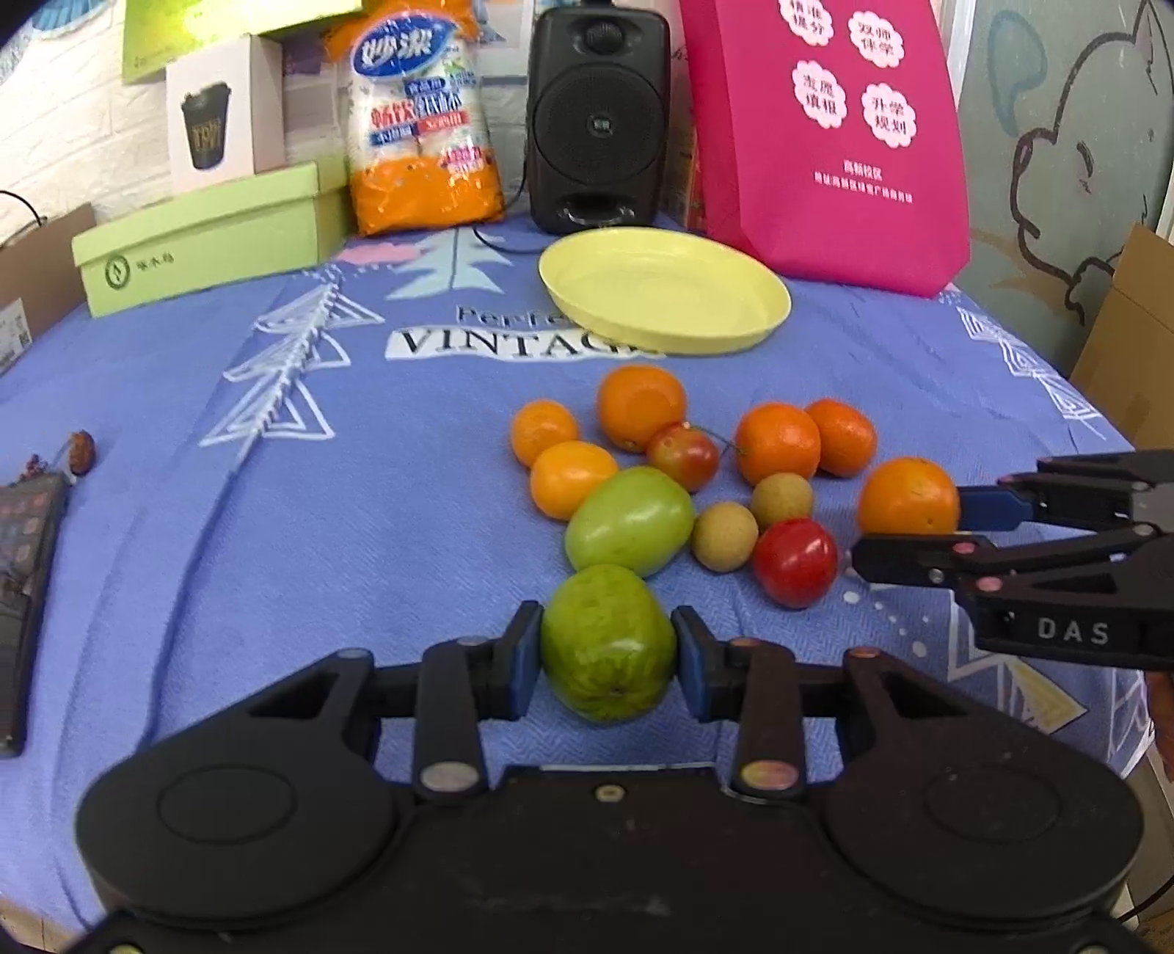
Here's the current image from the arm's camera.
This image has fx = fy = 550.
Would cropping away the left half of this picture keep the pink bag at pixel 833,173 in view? yes
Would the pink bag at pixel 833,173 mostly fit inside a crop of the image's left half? no
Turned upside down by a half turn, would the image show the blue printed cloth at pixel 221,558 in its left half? no
